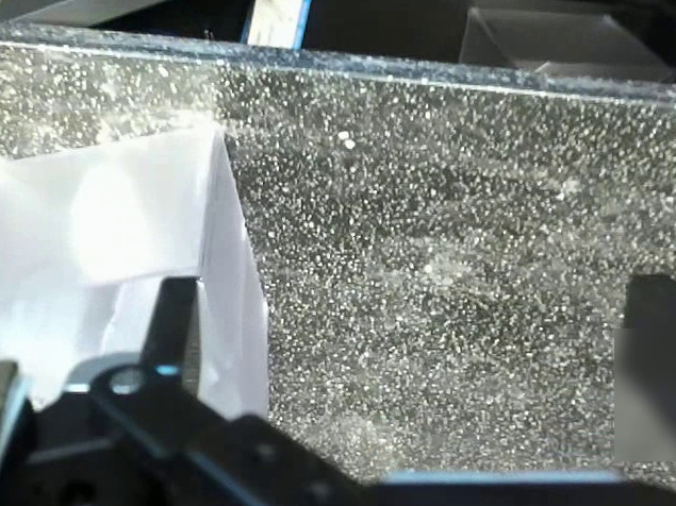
Compute the depth of the point at (x=423, y=103) in camera coordinates. No need to be exact.
=> 47 cm.
Which is the closer of the two, the point at (x=477, y=82) or the point at (x=418, y=282)?
=> The point at (x=477, y=82).
Please tell me whether the point at (x=44, y=165) or the point at (x=547, y=314) is farther from the camera.
=> The point at (x=547, y=314).
I'd like the distance from the camera to the point at (x=294, y=236). No need to be exact.
=> 51 cm.
Distance from the point at (x=547, y=314) to the point at (x=294, y=236)? No need to be exact.
=> 19 cm.
How far does the point at (x=343, y=292) lie from the point of view of this shot? No need to be exact.
=> 54 cm.
Straight-line distance, the point at (x=343, y=292) to the point at (x=423, y=103)? No need to be exact.
=> 15 cm.
Can you estimate how far the point at (x=418, y=282) is from the point at (x=44, y=165)? No need to be exact.
=> 26 cm.
